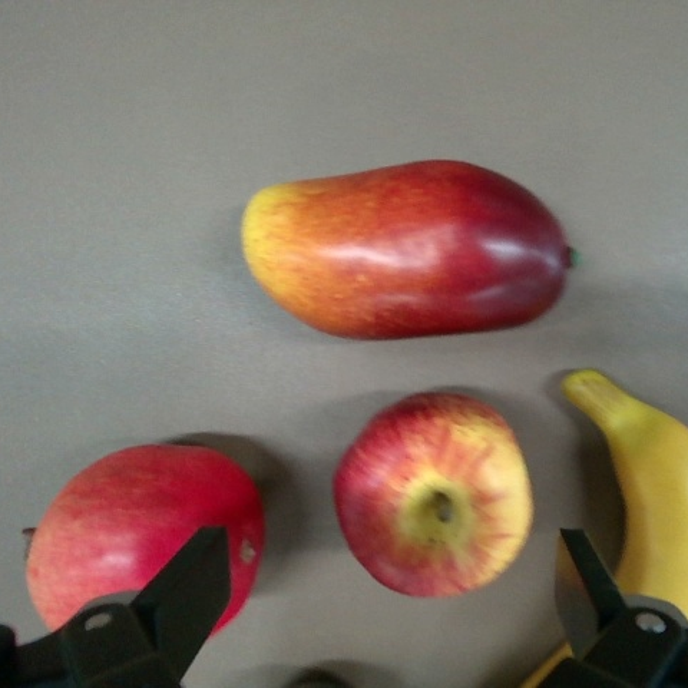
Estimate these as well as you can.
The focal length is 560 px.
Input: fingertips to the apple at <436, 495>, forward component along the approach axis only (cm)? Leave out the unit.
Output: 2.3
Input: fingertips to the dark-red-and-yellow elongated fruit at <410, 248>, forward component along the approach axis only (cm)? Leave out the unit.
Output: 2.7
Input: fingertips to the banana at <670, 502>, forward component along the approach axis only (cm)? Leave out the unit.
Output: 5.1
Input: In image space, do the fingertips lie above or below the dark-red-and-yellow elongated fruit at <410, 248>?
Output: below
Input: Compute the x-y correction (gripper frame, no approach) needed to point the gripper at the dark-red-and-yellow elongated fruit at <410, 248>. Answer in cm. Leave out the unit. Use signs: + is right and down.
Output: 0.5, -9.4
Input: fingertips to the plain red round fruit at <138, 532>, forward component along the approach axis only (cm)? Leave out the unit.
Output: 1.5
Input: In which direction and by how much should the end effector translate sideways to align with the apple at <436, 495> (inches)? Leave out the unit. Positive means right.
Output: 0.5
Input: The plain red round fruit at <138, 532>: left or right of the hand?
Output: left
